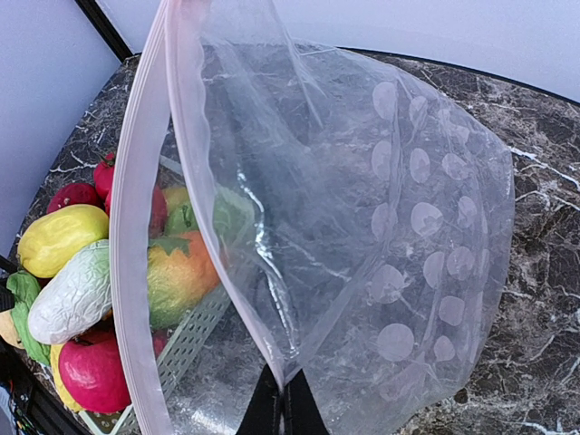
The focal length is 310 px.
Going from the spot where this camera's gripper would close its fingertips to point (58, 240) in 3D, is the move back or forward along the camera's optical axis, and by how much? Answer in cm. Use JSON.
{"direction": "forward", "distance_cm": 12.6}

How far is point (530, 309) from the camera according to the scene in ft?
0.84

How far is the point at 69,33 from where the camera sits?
52.6 cm

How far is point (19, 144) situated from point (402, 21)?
2.585ft

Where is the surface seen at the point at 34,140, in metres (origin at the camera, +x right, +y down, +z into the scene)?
(-0.555, -0.176, 0.530)

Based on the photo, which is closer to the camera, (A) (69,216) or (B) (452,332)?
(A) (69,216)

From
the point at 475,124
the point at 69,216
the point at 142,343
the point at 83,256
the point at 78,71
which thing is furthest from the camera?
the point at 78,71

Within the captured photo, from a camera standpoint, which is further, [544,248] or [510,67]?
[510,67]

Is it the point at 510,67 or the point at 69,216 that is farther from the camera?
the point at 510,67

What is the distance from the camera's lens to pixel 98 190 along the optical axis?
30.1 centimetres

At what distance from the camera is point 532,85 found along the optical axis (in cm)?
38.0

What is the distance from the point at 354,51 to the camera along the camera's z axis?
487 mm

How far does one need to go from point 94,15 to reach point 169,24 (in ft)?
2.55

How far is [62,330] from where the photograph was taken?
0.653ft

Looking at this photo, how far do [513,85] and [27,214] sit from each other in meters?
0.96

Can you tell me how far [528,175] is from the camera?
31.4 centimetres

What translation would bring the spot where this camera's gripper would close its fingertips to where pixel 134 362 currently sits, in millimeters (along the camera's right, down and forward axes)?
(-61, 7, 15)

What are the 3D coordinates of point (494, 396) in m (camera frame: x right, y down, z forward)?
(0.220, 0.184, 0.231)

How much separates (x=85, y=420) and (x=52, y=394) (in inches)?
7.65

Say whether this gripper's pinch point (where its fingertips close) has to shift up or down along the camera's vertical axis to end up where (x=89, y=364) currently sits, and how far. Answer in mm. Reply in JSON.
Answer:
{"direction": "down", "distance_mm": 63}

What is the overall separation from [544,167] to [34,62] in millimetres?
956

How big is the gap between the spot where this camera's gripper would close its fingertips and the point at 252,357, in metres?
0.24

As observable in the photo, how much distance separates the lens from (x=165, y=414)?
0.11m

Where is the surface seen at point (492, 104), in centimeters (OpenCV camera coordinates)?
(31.4, -16.9, 36.8)

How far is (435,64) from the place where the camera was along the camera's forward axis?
41.9 centimetres

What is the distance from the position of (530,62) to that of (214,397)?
66.2 centimetres

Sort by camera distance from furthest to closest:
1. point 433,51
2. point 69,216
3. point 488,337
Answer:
point 433,51, point 488,337, point 69,216
